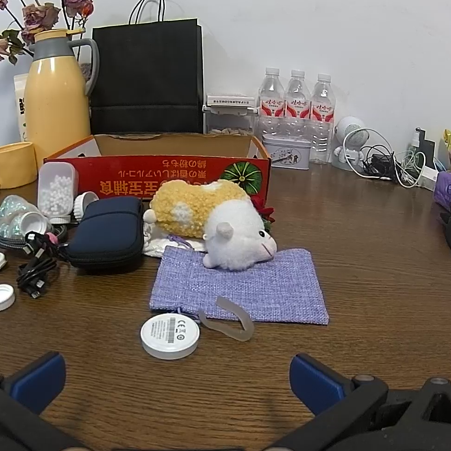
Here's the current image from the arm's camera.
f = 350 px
Input: How far should the jaws open to grab the white round plastic disc at <169, 336>? I need it in centimetres.
Output: 4.0 cm
Input: Pick the nearer of the red cardboard box at <112, 166> and the white round plastic disc at <169, 336>.
Output: the white round plastic disc
